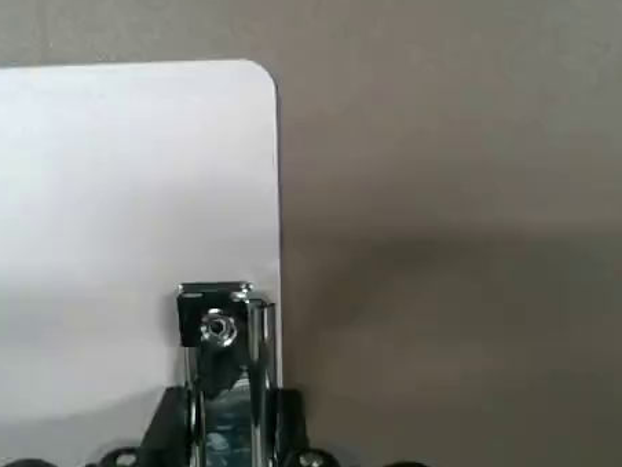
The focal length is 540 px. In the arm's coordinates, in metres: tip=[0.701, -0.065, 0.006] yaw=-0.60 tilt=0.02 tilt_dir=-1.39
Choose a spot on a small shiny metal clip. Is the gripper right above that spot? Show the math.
Small shiny metal clip: pixel (223, 361)
Spot straight below the gripper: (235, 417)
Gap right in the picture ≈ -0.003 m
Gap up in the picture ≈ 0.020 m
Picture right, in the arm's axes = (cos(yaw), sin(yaw)) = (cos(-0.60), sin(-0.60)) = (0.825, -0.565)
Picture up, in the arm's axes = (-sin(yaw), cos(yaw)) = (0.565, 0.825)
Move = gap right × picture right + gap up × picture up = -0.003 × (0.825, -0.565) + 0.020 × (0.565, 0.825) = (0.009, 0.018) m
New position = tip + move = (0.701, -0.065) + (0.009, 0.018) = (0.710, -0.047) m
Length of the move = √(0.009² + 0.018²) = 0.02012 m
Lined up (within 0.02 m)? 0.02012 ≥ 0.02, so no
